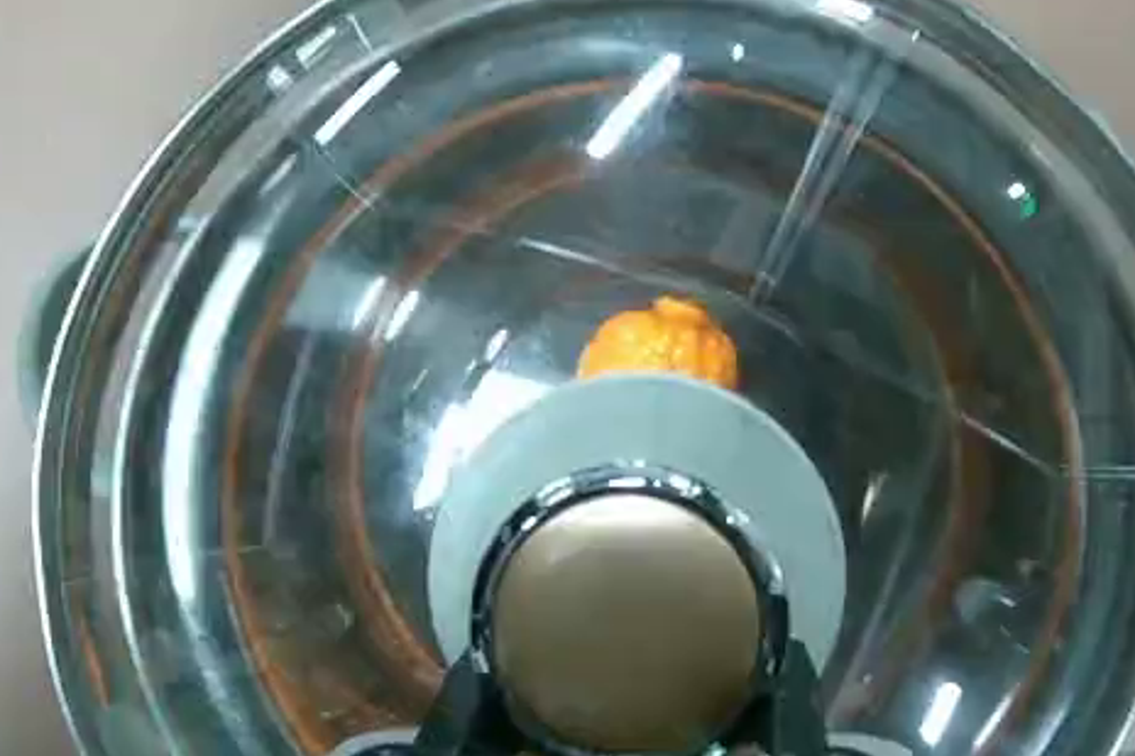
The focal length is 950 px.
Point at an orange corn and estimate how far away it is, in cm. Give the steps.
Location: (656, 343)
Opposite edges: (593, 334), (732, 343)
Size in pixels = √((732 − 593)² + (343 − 334)²) = 139 px
Actual size ≈ 3.4 cm
Distance from the camera = focal length × actual size ÷ size in pixels = 950 × 3.4 ÷ 139 = 23.2 cm
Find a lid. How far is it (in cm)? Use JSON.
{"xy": [960, 272], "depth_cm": 20.6}
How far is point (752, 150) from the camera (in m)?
0.21
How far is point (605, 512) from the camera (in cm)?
13.3
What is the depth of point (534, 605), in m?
0.13
